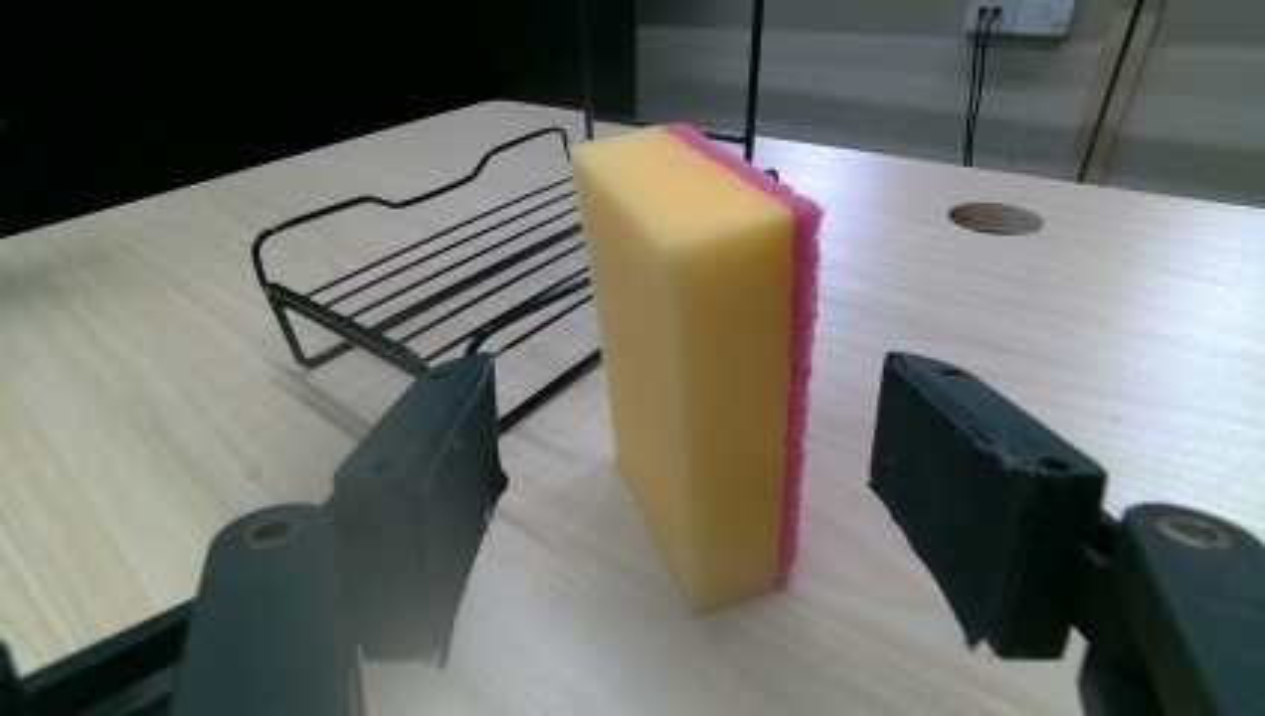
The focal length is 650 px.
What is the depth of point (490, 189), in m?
0.466
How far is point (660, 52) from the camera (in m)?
1.599
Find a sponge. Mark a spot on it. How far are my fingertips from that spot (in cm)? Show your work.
Where the fingertips would meet: at (682, 395), depth ≈ 11.2 cm
Sponge: at (699, 231), depth ≈ 11.6 cm
Ahead = object depth - fingertip depth = 11.6 - 11.2 = 0.4 cm
Right of the fingertips ≈ 0.3 cm
Down from the fingertips ≈ -2.9 cm
Straight-line distance = sqrt(ahead^2 + right^2 + down^2) = sqrt(0.4^2 + 0.3^2 + (-2.9)^2) = 2.9 cm
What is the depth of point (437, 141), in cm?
59.3
